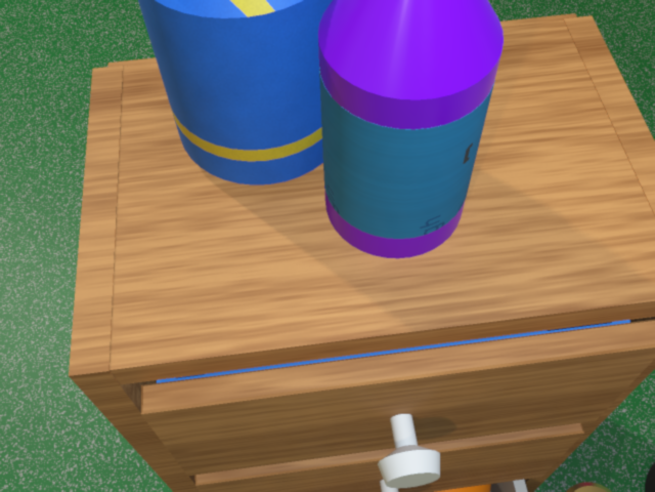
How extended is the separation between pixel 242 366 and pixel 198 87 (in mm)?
108

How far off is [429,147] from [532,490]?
41.5cm

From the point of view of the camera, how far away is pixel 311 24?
0.237 metres

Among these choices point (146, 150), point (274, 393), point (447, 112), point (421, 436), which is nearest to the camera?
point (447, 112)

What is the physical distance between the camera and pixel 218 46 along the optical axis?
23.3cm

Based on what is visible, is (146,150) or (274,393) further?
(146,150)

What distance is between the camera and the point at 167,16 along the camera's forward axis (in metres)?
0.230

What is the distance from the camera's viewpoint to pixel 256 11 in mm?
223

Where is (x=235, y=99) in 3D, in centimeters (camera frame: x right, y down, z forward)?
(-3.4, -5.4, 25.4)

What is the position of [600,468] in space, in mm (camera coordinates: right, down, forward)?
(276, 225, 698)

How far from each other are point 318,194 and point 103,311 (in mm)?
101

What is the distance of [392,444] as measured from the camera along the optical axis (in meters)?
0.348

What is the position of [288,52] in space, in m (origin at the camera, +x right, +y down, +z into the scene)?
(-0.014, -0.067, 0.240)

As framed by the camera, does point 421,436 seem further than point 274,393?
Yes

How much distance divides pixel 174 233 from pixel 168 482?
177mm

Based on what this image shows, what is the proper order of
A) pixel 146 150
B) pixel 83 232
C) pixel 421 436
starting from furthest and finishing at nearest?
1. pixel 421 436
2. pixel 146 150
3. pixel 83 232

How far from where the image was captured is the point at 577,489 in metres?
0.559

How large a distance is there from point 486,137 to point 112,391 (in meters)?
0.196

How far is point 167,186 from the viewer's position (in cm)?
30.5

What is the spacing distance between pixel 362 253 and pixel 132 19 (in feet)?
3.042

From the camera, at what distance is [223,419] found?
0.286 m

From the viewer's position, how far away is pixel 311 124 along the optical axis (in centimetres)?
27.7
